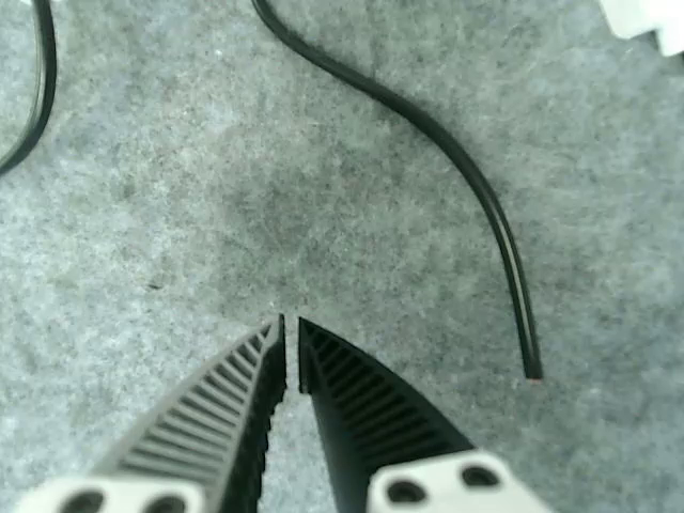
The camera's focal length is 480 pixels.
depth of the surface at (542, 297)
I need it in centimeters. 13.2
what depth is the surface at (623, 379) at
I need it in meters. 0.135
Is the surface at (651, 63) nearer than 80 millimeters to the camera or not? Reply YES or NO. NO
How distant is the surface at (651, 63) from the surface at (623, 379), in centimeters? 8.4
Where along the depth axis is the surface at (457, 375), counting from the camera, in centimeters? 13.7
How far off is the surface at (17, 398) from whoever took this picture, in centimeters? 14.5
